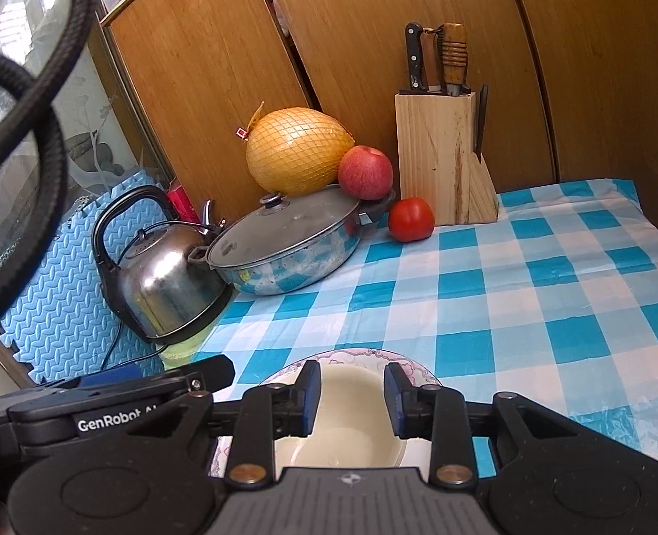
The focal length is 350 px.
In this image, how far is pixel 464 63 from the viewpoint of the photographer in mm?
382

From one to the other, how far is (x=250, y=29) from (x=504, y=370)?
0.645m

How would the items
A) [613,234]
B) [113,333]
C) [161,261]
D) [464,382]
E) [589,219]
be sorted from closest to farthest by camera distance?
[464,382]
[613,234]
[589,219]
[161,261]
[113,333]

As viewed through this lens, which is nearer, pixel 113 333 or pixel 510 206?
pixel 510 206

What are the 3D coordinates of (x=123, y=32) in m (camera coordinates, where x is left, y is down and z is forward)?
(0.464, -0.528, 0.549)

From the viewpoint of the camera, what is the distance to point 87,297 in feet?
2.044

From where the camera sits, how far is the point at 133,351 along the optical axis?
27.71 inches

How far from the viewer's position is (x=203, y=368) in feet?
0.512

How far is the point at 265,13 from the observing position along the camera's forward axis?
19.41 inches

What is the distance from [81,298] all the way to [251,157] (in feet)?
1.549

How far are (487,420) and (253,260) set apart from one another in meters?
0.403

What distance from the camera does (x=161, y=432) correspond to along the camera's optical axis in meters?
0.073

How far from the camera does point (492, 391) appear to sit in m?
0.255

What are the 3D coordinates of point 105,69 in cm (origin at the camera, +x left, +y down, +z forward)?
(65.2, -57.9, 74.5)

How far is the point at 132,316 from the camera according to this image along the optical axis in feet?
1.976

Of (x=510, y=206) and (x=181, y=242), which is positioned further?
(x=181, y=242)

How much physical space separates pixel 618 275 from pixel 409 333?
25.6cm

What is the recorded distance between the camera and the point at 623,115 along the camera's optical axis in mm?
392

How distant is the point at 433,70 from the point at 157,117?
58.1 centimetres

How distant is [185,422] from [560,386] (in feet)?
0.909

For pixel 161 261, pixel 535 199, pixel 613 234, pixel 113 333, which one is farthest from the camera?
pixel 113 333

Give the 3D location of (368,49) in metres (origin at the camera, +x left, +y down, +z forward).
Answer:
(-0.057, -0.352, 0.484)
